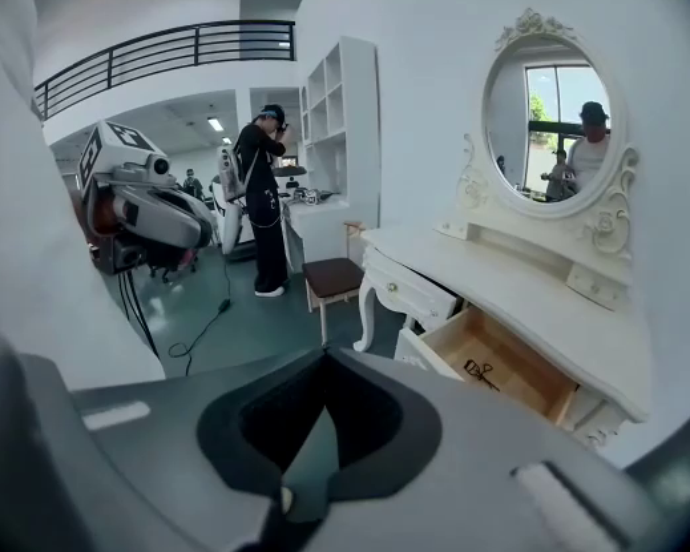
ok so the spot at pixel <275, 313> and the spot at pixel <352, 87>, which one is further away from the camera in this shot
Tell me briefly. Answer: I think the spot at pixel <275, 313>.
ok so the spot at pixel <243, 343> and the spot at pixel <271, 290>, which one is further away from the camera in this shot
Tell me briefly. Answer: I think the spot at pixel <271, 290>.
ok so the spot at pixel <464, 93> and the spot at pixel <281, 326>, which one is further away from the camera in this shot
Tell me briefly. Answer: I think the spot at pixel <281, 326>.
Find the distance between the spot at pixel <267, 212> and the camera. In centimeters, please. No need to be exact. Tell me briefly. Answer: It's about 152 centimetres away.
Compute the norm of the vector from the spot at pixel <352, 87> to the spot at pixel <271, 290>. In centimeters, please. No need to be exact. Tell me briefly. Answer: It comes to 179 centimetres.
